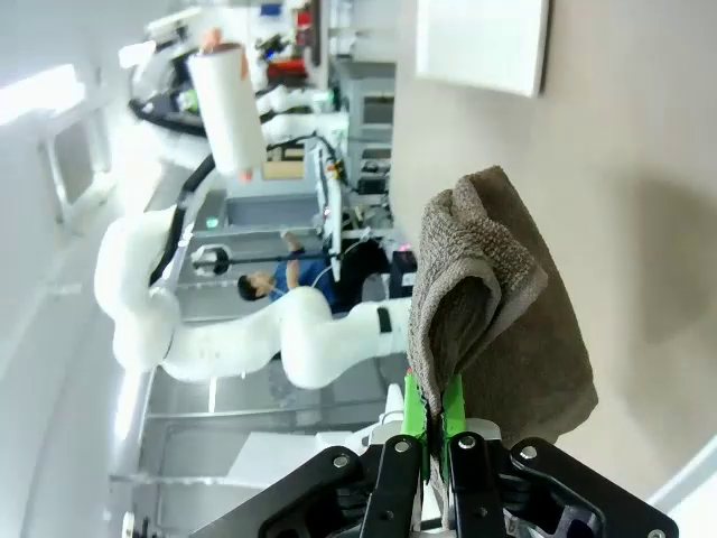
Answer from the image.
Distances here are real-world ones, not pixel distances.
As the crow flies, pixel (142, 479) to pixel (277, 414) is 1.27 meters.
Comparing pixel (61, 29) and pixel (142, 479), the smaller distance from the camera belongs to pixel (61, 29).
Given pixel (611, 195) and pixel (439, 294), the farther one from the lens is pixel (611, 195).
For pixel (304, 334) versus pixel (277, 414), closer to the camera is pixel (304, 334).
Pixel (131, 388) is at a depth of 2.97 meters.
